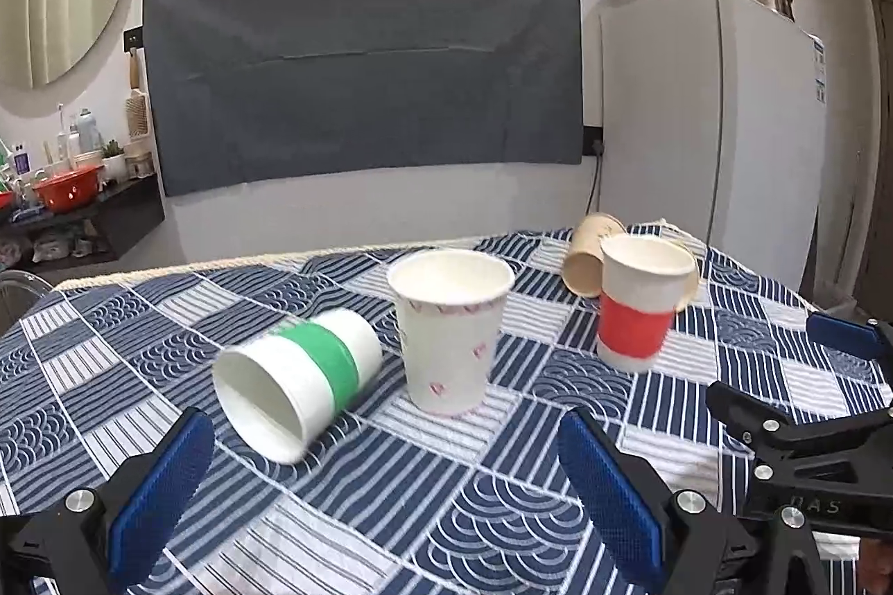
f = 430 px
Q1. So that the arms' paths don't cross, which object should the left-hand arm in the image handle, the green-banded paper cup at (297, 377) or the heart-print paper cup at (451, 328)?
A1. the green-banded paper cup

Q2. With x increasing rightward in the image, would sorting the list [the heart-print paper cup at (451, 328), the green-banded paper cup at (297, 377)] by ascending x leave it unchanged?
A2. no

